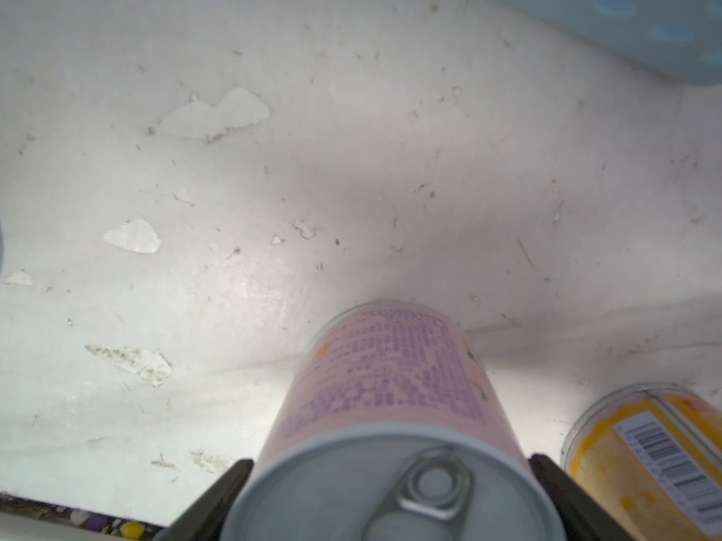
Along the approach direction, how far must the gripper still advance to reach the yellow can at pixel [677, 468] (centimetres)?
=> 0.6 cm
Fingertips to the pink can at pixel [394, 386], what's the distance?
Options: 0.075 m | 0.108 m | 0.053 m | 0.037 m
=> 0.037 m
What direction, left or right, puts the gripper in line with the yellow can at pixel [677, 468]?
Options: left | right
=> right
